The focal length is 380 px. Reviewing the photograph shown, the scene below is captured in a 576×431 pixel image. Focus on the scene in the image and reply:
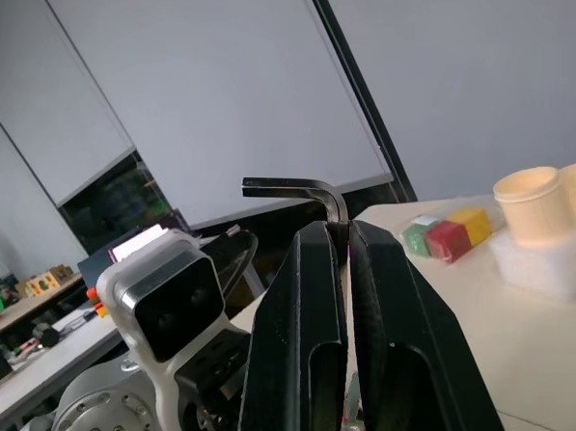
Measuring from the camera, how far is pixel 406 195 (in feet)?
3.514

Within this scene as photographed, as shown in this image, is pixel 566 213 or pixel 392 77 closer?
pixel 566 213

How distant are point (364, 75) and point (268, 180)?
0.931 m

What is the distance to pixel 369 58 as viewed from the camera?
931 millimetres

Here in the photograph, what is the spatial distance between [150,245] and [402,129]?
0.909m

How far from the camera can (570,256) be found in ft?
1.183

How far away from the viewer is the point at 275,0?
1000 millimetres

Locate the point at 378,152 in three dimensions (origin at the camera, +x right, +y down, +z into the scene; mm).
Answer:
(250, -173, 1055)

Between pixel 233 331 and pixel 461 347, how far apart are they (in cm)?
14.1

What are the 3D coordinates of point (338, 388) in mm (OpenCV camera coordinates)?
(8, 29, 63)

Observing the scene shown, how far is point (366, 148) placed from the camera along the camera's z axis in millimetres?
1082

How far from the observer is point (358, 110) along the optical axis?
103.0cm

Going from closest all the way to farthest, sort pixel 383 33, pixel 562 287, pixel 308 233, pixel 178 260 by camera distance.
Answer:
1. pixel 308 233
2. pixel 178 260
3. pixel 562 287
4. pixel 383 33

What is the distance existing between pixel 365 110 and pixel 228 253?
900 mm

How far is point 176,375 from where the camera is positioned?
0.174 metres

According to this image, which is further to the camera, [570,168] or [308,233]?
[570,168]

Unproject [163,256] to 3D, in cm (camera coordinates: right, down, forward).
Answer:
(-5.4, 1.8, 16.5)

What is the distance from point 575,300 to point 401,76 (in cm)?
68.2

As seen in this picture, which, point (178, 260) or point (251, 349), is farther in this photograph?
point (178, 260)

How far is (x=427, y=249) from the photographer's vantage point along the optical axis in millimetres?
548

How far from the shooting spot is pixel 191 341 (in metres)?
0.175

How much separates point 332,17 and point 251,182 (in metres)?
0.961

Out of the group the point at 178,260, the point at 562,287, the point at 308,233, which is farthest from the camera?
the point at 562,287
